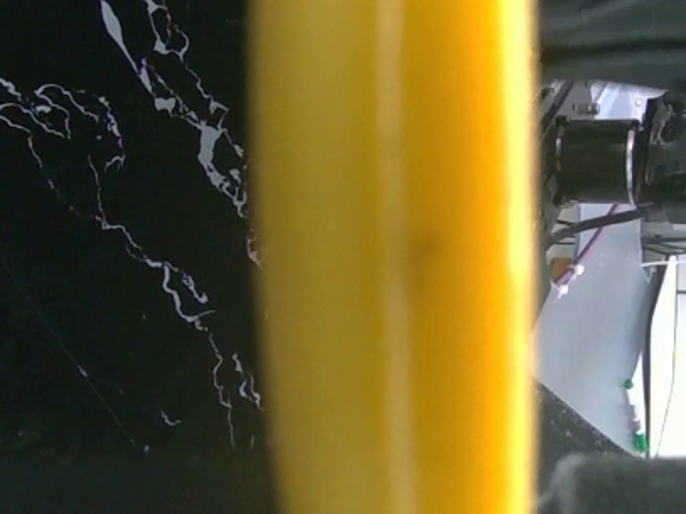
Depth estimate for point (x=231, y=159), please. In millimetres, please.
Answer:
260
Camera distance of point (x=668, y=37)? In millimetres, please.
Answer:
231
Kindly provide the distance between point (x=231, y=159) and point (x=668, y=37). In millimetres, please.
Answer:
155
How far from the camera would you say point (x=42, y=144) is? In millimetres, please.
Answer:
204
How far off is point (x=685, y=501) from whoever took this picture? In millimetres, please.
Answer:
31
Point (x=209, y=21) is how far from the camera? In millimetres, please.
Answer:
248
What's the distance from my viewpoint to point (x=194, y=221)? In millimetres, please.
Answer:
247
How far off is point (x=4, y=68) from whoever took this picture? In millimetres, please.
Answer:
194
